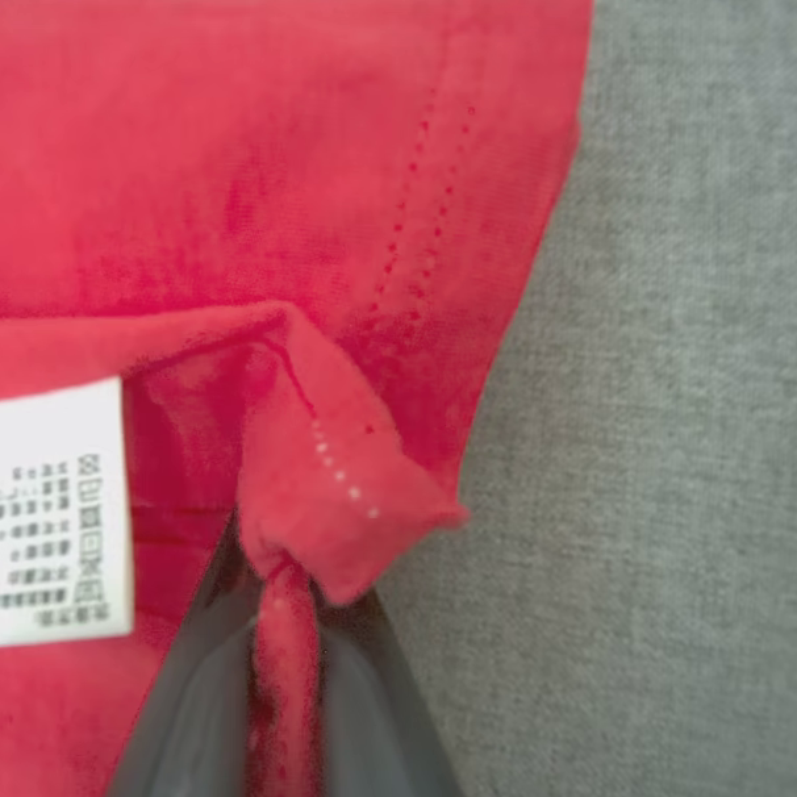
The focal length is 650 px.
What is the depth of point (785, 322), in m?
0.085
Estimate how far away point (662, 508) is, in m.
0.087
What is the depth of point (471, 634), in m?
0.092
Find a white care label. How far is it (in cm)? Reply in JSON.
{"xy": [33, 513], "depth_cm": 8.1}
